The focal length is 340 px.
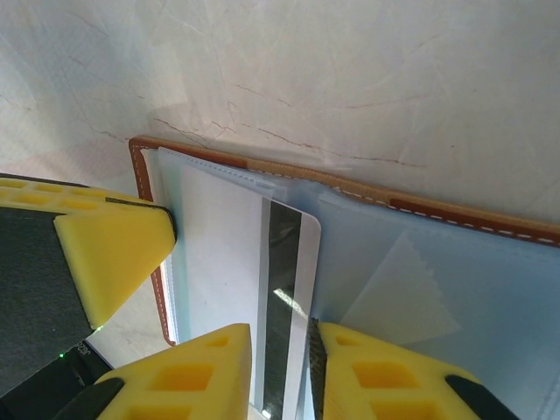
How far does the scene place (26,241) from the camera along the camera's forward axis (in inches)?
3.42

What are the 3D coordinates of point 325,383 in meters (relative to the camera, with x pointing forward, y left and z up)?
(0.070, -0.010, -0.036)

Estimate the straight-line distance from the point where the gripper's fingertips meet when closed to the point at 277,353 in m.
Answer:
0.025

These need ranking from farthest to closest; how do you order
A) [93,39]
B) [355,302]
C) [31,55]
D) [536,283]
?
[31,55] → [93,39] → [355,302] → [536,283]

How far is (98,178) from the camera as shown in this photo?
16.4 centimetres

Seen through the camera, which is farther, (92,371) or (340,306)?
(92,371)

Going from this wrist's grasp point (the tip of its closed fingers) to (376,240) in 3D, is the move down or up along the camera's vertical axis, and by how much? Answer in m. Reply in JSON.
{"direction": "up", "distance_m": 0.028}

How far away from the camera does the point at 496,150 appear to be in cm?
6.4

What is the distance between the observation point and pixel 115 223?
10.2 cm

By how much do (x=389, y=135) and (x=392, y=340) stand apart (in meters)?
0.051

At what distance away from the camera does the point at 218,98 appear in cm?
9.9

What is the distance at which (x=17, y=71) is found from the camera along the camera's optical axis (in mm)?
167

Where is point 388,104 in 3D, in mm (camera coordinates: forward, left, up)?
(72, -24, 22)

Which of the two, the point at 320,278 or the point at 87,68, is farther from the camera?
the point at 87,68

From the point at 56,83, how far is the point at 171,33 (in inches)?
3.27

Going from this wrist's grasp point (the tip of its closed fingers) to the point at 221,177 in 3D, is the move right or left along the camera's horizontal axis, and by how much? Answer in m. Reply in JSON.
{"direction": "left", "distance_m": 0.018}

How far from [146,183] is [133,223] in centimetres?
3.0

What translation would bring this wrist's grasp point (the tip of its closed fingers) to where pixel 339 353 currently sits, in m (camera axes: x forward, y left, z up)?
(-0.022, -0.012, 0.006)

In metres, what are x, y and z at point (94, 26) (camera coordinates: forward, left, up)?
(0.118, 0.063, 0.064)

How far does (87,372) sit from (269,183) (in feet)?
1.014

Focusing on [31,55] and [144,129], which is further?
[31,55]

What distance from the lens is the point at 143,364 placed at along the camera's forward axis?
6.8 cm

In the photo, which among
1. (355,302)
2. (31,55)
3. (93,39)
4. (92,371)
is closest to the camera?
(355,302)

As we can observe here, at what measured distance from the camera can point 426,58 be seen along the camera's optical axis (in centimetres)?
6.4

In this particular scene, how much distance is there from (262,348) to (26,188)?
94 millimetres

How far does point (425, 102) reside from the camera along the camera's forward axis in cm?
6.8

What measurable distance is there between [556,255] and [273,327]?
0.255 ft
